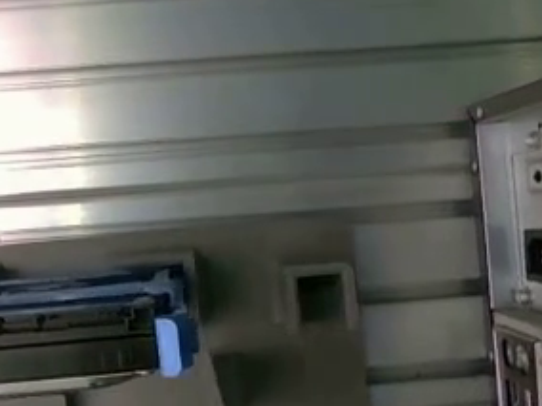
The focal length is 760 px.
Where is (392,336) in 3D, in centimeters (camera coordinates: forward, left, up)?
(38.4, -5.9, -6.6)

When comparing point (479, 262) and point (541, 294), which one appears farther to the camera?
point (479, 262)

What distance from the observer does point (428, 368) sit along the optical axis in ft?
1.268

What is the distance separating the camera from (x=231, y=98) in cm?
37.6

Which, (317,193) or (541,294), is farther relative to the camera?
(317,193)

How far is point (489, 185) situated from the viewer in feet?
1.243

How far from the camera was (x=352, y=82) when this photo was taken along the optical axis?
15.09 inches

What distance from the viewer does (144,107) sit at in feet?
1.218

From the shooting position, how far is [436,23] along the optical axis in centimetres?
38.8

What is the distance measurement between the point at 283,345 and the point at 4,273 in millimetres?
139

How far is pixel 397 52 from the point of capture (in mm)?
386

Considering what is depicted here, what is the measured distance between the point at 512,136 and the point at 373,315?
4.33 inches

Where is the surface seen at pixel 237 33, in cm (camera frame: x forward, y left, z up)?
(37.7, 1.7, 8.5)

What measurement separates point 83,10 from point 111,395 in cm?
19.0

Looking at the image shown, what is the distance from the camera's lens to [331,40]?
38.2 cm

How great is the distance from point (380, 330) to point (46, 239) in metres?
0.171

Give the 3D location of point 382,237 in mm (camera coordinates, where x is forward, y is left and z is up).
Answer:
(384, -55, -17)

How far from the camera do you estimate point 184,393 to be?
0.364m

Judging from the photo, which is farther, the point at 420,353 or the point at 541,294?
the point at 420,353

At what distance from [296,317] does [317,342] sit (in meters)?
0.045
